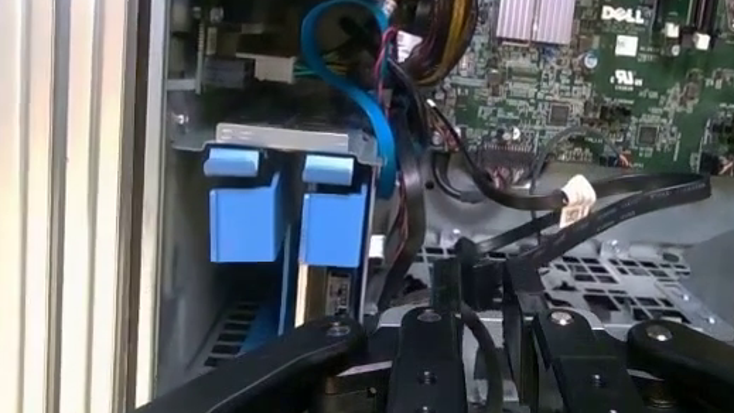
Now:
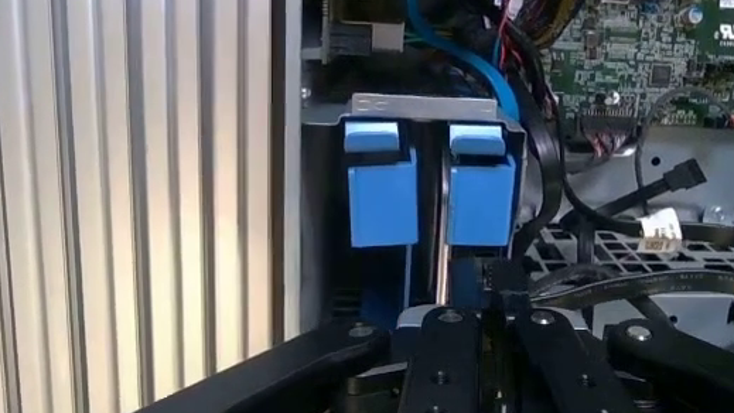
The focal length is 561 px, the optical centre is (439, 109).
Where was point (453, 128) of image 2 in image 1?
[309, 158]
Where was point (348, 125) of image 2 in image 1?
[212, 151]
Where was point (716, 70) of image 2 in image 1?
[609, 112]
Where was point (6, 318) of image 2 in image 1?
out of view
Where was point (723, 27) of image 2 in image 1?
[618, 73]
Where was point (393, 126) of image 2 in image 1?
[254, 154]
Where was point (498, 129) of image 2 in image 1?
[350, 161]
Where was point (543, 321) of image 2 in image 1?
on the gripper
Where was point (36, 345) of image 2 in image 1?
out of view
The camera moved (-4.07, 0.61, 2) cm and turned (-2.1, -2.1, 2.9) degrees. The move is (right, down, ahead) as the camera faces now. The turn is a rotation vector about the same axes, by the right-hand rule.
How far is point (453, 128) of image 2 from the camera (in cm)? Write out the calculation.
Same point in image 1: (309, 158)
Lens distortion: small
With the camera's turn undone = (309, 158) rotated by (2.1, 2.1, -2.9) degrees = (333, 143)
Shift in x = 333 - 453 = -120 px
Pixels from centre = 333 - 439 = -106 px
Depth = (focal length * move right - pixels from centre * move ahead) / shift = (561 * (-4.07) - (-106) * 2) / (-120) = (-2283.27 - (-212)) / (-120) = -2071.27 / (-120) = 17.3 cm
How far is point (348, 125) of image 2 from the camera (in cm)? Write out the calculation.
Same point in image 1: (212, 151)
Lens distortion: small
With the camera's turn undone = (212, 151) rotated by (2.1, 2.1, -2.9) degrees = (238, 141)
Shift in x = 238 - 348 = -110 px
Pixels from centre = 238 - 439 = -201 px
Depth = (focal length * move right - pixels from centre * move ahead) / shift = (561 * (-4.07) - (-201) * 2) / (-110) = (-2283.27 - (-402)) / (-110) = -1881.27 / (-110) = 17.1 cm
